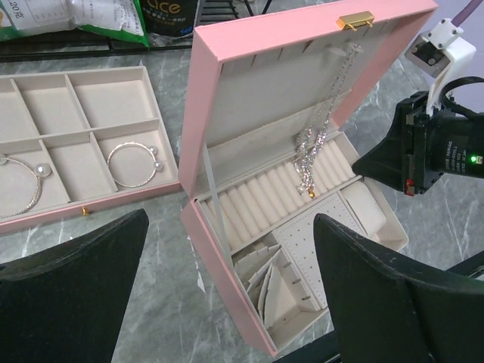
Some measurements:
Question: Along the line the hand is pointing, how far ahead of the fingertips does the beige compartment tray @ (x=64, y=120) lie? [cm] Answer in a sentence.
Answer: The gripper's remaining advance to be level with the beige compartment tray @ (x=64, y=120) is 19.9 centimeters.

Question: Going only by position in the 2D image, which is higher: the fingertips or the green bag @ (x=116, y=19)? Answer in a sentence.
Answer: In the 2D image, the green bag @ (x=116, y=19) appears higher than the fingertips.

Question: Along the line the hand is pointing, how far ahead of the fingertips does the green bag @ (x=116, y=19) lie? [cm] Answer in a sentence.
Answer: The gripper's remaining advance to be level with the green bag @ (x=116, y=19) is 27.1 centimeters.

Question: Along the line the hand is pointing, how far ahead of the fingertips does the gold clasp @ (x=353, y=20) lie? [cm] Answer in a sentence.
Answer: The gripper's remaining advance to be level with the gold clasp @ (x=353, y=20) is 13.3 centimeters.

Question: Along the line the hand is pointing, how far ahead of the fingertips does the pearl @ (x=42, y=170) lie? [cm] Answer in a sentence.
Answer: The gripper's remaining advance to be level with the pearl @ (x=42, y=170) is 13.1 centimeters.

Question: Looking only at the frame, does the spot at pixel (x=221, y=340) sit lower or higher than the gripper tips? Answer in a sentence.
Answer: The spot at pixel (x=221, y=340) is lower in the frame.

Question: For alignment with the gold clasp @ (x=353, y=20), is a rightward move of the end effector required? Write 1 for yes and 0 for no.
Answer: 1

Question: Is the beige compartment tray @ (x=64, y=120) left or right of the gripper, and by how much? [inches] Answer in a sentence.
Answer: Compared with the fingertips, the beige compartment tray @ (x=64, y=120) sits off to the side by 8.2 inches left.

